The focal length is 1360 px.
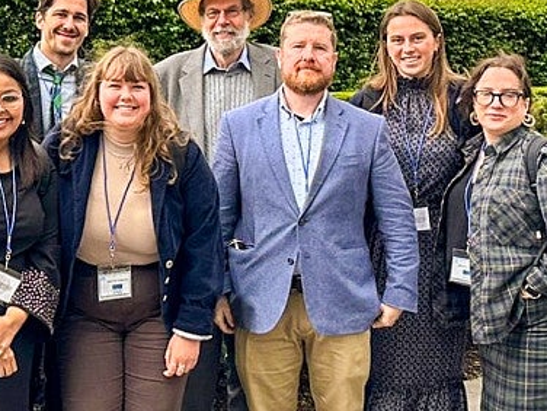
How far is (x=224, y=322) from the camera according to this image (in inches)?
189

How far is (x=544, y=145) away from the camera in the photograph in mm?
4812

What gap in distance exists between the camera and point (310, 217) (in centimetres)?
474

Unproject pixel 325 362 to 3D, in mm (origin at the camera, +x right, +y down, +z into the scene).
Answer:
(173, 542, 4804)

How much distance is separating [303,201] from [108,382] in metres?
0.92

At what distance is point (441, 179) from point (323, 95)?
632 millimetres

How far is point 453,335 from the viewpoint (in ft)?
16.5

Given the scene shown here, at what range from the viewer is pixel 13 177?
419cm

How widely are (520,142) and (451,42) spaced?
11650mm

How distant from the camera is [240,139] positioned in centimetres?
488

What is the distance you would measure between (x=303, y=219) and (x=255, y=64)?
1.09 meters

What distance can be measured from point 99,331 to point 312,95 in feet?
3.69

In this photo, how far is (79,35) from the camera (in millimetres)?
5225

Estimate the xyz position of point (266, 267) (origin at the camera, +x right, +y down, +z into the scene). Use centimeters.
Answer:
(-3, 21, 476)

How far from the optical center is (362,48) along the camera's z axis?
51.0 feet

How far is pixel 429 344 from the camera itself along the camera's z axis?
16.4 ft

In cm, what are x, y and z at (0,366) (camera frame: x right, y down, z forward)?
(-83, 49, 410)

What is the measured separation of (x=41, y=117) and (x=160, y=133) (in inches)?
31.3
